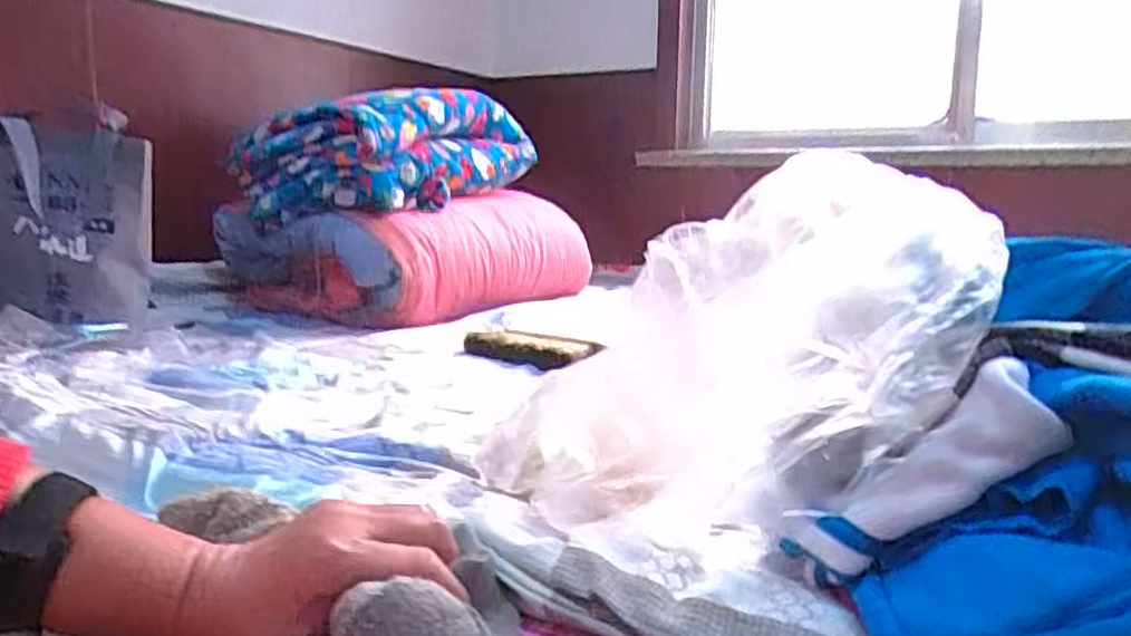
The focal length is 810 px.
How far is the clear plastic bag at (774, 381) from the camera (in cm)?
40.0
